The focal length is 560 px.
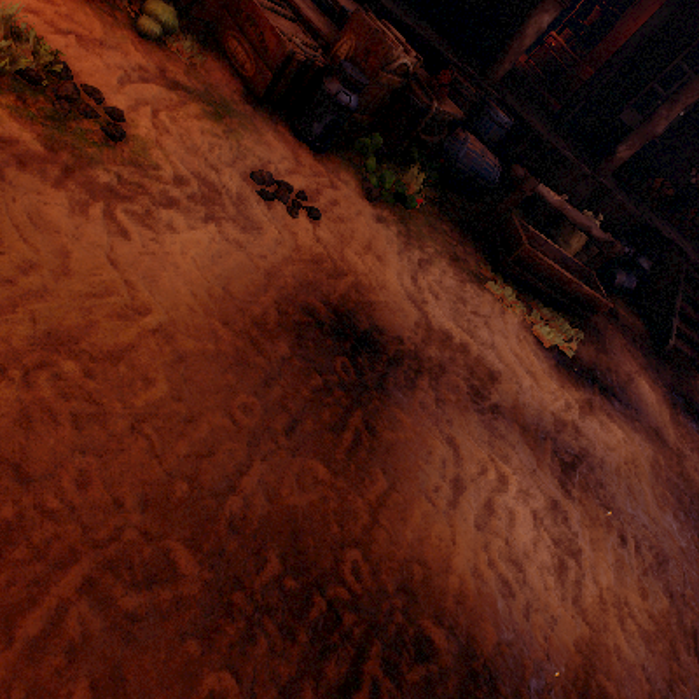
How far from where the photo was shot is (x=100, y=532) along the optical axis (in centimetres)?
204

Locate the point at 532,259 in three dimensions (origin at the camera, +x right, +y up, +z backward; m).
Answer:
(1.97, 0.97, -6.57)

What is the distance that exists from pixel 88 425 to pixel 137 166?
6.85 feet

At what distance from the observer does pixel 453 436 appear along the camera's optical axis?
411 centimetres

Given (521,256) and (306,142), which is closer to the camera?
(306,142)

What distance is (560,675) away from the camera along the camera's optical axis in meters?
3.24

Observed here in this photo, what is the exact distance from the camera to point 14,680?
158 centimetres

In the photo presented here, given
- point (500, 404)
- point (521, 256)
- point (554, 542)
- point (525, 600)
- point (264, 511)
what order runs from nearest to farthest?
1. point (264, 511)
2. point (525, 600)
3. point (554, 542)
4. point (500, 404)
5. point (521, 256)

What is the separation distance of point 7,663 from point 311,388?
7.02ft

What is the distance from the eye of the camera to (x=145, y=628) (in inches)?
76.4

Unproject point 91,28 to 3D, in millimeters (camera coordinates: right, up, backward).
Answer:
(-2106, 2593, -4436)

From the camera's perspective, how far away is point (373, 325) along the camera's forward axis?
4.36 metres

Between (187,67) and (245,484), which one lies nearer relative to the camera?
(245,484)

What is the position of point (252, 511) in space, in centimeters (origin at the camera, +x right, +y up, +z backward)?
(-47, -77, -256)

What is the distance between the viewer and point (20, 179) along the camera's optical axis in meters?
2.91

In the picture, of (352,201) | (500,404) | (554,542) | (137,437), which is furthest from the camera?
(352,201)

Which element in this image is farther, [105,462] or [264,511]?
[264,511]

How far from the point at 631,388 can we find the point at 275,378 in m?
5.70

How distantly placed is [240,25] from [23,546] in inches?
215

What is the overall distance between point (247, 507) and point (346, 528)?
60cm

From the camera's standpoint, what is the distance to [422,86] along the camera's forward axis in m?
6.41

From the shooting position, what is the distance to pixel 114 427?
236 centimetres

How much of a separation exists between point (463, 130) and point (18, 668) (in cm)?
742
